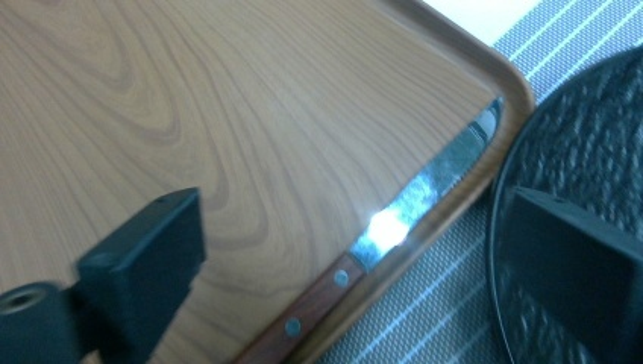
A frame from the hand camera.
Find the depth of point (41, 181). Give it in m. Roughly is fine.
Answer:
The camera is 0.17 m from point (41, 181).
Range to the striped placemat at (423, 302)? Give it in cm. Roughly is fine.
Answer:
It's 14 cm away.
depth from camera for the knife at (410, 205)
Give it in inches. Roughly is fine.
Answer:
That's 6 in.
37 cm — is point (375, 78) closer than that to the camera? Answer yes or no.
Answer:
Yes.
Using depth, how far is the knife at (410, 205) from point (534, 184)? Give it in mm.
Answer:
My estimate is 50 mm.
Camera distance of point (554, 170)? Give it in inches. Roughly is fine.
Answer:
Close to 5 in.
